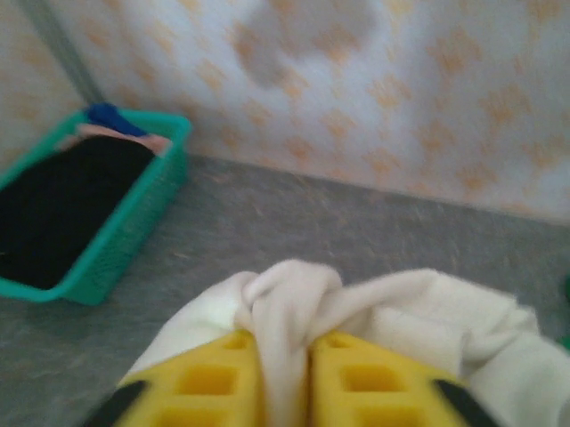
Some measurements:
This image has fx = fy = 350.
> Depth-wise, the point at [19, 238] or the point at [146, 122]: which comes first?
The point at [19, 238]
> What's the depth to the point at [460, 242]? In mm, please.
492 mm
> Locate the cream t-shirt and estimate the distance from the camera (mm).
[294, 311], 85 mm
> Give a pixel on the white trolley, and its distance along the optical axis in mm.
I can't see the white trolley here.
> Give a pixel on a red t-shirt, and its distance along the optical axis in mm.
I can't find the red t-shirt in this picture.
